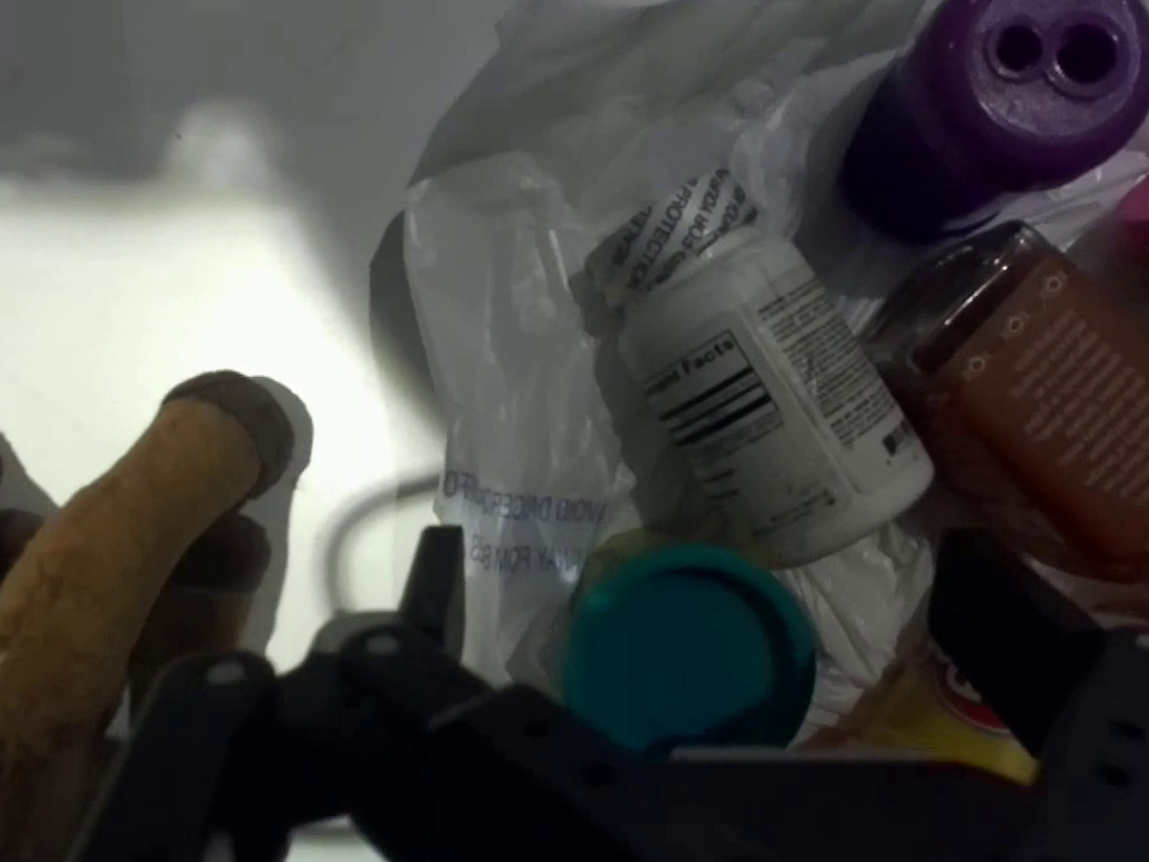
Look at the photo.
Any idea how wide the white bottle at column 783, row 408 is?
Just about 0.045 m.
Not the pixel distance, the real one: how far is the teal-lidded tub at column 689, row 645 from the white bottle at column 783, row 408?
Approximately 0.052 m.
How far does the white bottle at column 783, row 408 extend at its longest?
About 0.082 m, I think.
